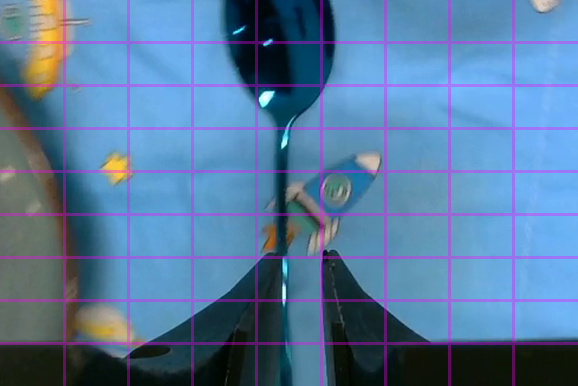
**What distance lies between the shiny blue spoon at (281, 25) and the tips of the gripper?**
Approx. 3 inches.

